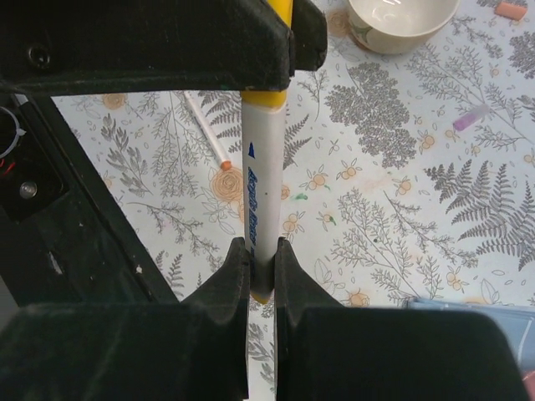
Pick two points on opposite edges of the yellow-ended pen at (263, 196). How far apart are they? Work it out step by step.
True span ≈ 1.2 cm
Edge pixels: (244, 196), (280, 196)
Apparent span = 280 - 244 = 36 px
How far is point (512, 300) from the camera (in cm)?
33.2
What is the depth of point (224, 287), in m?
0.089
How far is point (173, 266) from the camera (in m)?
0.349
